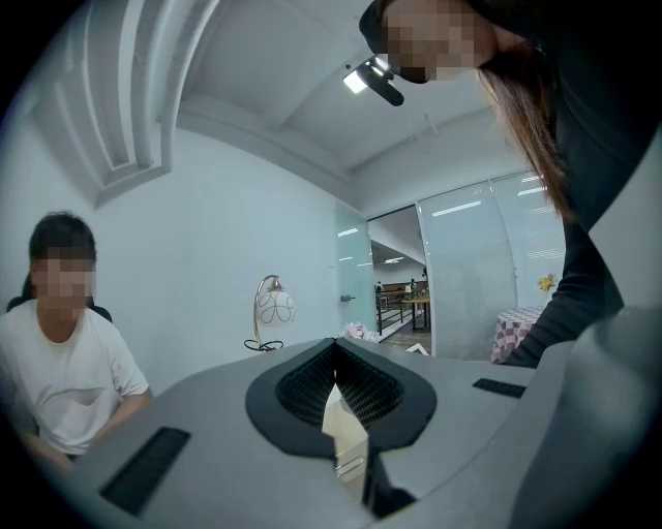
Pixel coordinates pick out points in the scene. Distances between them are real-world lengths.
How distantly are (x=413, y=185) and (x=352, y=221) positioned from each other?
1.146 m

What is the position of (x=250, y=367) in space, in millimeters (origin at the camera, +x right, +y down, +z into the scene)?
(-41, 52, 64)

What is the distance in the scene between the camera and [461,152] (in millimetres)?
1599

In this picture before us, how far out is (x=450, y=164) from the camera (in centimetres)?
173.7

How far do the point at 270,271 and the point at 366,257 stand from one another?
1.635 metres

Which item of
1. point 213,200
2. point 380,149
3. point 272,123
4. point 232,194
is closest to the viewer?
point 213,200

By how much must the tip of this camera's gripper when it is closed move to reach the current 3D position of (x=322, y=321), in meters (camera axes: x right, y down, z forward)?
(-0.131, 0.581, 1.525)

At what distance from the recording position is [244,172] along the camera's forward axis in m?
1.237

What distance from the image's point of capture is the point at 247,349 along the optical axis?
1037 millimetres

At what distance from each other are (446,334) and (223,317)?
250.4 centimetres

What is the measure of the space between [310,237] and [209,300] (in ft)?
3.819

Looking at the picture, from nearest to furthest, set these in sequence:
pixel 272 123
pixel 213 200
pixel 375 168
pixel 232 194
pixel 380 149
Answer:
1. pixel 213 200
2. pixel 232 194
3. pixel 272 123
4. pixel 380 149
5. pixel 375 168

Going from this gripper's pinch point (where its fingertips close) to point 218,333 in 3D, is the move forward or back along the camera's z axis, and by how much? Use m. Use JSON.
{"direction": "forward", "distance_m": 0.806}

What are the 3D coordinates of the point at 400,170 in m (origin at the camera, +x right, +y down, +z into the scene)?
(1.139, -1.578, 2.289)

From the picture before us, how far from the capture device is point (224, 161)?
1.099 metres

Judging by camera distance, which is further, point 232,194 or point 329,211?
point 329,211

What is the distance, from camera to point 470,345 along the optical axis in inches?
59.00

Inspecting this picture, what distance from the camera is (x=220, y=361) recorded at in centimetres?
87.5

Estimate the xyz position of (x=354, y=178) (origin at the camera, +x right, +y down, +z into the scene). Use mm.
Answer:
(425, -1762, 2942)

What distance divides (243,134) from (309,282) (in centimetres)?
192.2

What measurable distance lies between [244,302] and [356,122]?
278.0 cm

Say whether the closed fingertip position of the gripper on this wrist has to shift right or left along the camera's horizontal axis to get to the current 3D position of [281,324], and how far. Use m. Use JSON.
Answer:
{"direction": "left", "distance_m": 0.163}

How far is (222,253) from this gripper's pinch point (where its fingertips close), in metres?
1.263

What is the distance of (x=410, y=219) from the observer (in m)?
2.523

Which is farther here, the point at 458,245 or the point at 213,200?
the point at 458,245

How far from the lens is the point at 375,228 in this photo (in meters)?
2.877
